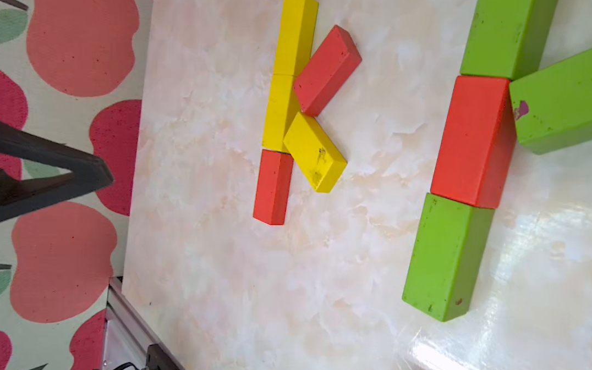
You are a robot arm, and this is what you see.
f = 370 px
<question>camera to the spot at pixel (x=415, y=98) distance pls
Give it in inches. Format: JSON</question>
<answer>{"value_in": 9.8}</answer>
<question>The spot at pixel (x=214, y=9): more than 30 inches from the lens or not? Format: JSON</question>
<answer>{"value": false}</answer>
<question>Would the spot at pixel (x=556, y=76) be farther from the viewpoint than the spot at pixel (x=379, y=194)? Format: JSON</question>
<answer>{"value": false}</answer>
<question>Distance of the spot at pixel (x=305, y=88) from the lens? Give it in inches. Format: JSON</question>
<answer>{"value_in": 12.6}</answer>
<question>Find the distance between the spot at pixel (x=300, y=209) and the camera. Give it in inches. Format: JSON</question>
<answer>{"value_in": 13.1}</answer>
